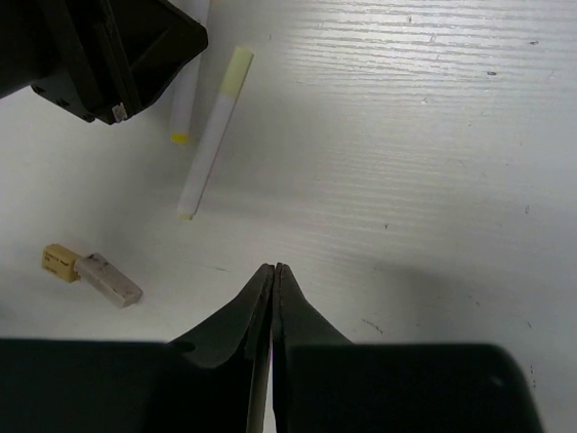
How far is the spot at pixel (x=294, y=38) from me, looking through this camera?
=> 23.9 cm
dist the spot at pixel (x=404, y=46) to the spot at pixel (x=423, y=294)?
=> 14.2 cm
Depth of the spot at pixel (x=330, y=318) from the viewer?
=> 26.7 cm
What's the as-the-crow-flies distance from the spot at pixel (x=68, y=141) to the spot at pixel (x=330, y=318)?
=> 24.8 cm
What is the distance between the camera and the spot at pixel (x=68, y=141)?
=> 32.2 cm
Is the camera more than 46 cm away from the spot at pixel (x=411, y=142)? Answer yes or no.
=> No
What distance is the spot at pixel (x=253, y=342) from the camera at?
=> 8.1 cm
